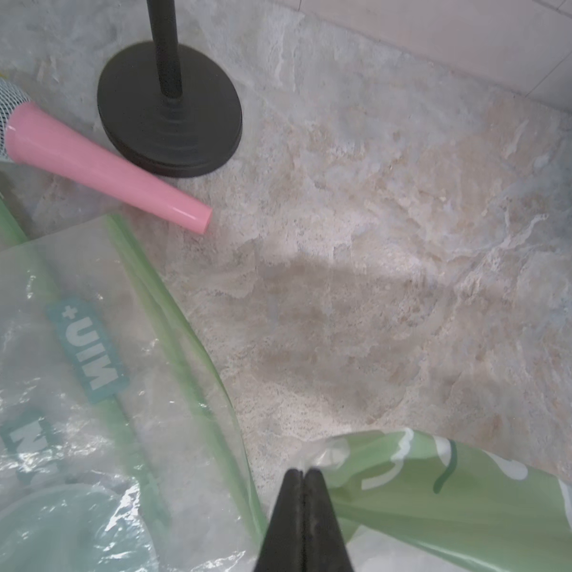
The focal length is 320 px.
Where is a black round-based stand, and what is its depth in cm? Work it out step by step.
Pixel: (169, 104)
Endpoints: (108, 137), (214, 62)
Apparent span = sqrt((214 - 108)**2 + (137 - 62)**2) = 130 px
Real span ~ 10.8 cm
Depth = focal length * real span / apparent span = 320 * 10.8 / 130 = 26.6 cm
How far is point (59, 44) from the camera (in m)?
0.26
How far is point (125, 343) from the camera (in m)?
0.23
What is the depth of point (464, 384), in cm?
29.6
